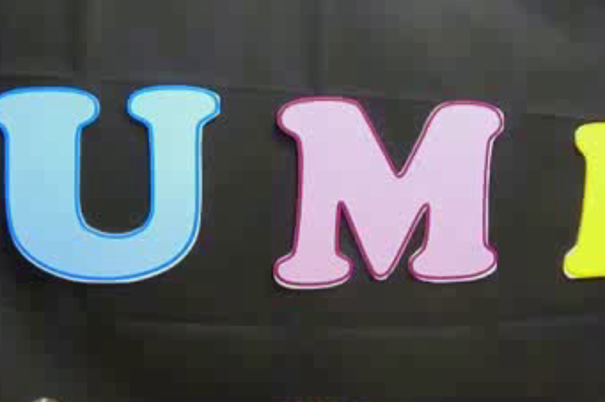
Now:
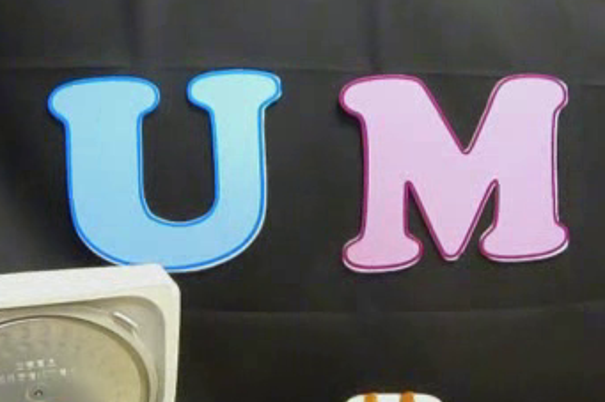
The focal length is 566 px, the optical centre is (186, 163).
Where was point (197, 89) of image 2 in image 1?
[138, 103]
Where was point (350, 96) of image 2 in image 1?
[288, 116]
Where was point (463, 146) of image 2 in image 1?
[397, 169]
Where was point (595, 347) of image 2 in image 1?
[521, 366]
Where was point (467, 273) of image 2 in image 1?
[395, 292]
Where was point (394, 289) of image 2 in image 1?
[323, 306]
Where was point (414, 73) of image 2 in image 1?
[353, 95]
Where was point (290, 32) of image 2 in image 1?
[232, 50]
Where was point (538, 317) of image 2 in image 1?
[463, 336]
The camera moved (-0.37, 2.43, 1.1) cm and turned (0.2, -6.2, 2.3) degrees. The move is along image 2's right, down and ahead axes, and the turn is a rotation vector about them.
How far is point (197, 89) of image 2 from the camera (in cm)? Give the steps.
In image 1: (138, 103)
Lens distortion: too large to triangulate
Depth by eye ≈ 78.3 cm
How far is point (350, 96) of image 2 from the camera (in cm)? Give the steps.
In image 1: (288, 116)
Lens distortion: too large to triangulate
Depth by eye ≈ 75.3 cm
